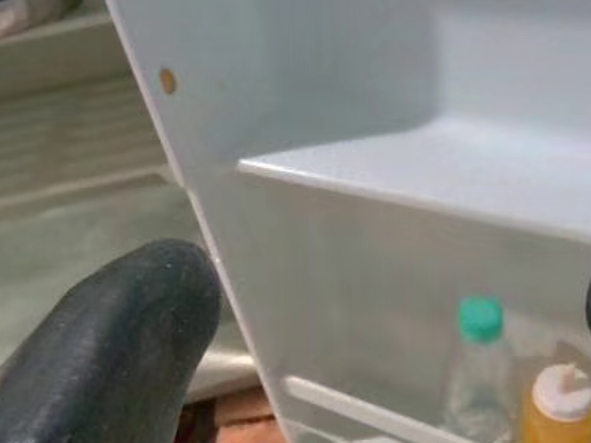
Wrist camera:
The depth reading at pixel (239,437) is 752 mm.
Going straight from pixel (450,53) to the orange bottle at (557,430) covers 265 mm.
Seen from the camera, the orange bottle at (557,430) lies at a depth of 402 mm.
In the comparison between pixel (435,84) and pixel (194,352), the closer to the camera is pixel (194,352).
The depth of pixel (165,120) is 370 mm.
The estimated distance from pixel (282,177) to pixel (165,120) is 77 mm.
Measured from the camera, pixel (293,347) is 523 mm away.
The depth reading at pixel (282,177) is 388 mm.
